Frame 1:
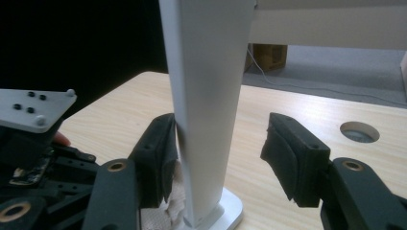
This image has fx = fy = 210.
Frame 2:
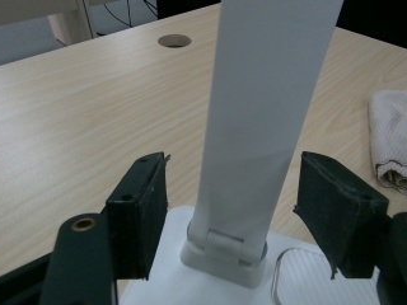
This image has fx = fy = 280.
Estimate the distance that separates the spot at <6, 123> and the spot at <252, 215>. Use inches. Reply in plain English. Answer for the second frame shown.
10 in
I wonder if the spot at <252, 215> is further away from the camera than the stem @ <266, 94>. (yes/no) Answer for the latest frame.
yes
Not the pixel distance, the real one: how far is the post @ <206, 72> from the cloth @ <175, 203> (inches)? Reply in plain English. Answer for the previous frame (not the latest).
7 in
